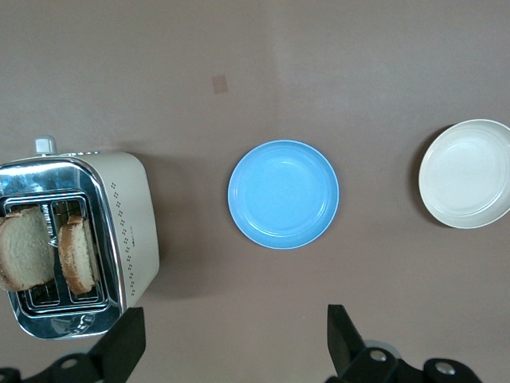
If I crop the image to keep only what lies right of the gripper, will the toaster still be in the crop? no
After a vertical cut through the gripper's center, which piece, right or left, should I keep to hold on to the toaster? left
